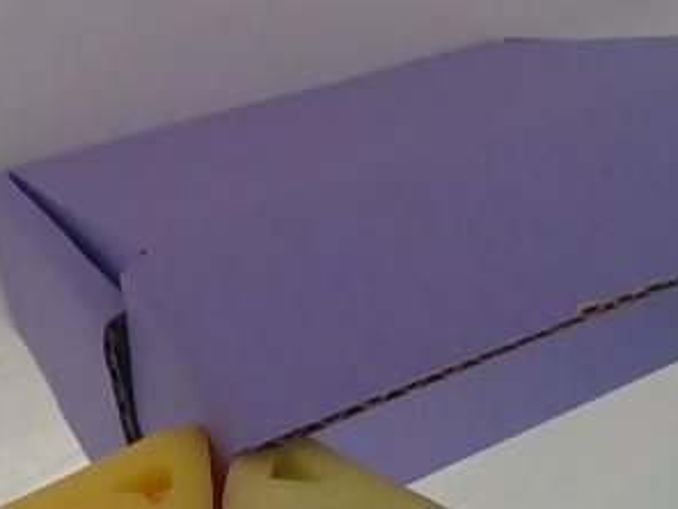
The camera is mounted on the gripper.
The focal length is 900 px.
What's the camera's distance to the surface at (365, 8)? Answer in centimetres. 24.0 centimetres
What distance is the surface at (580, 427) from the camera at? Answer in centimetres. 30.3 centimetres
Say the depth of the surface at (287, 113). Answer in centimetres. 21.5 centimetres
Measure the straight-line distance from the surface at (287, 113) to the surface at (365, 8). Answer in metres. 0.046 metres
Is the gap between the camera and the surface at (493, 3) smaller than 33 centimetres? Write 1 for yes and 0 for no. 1
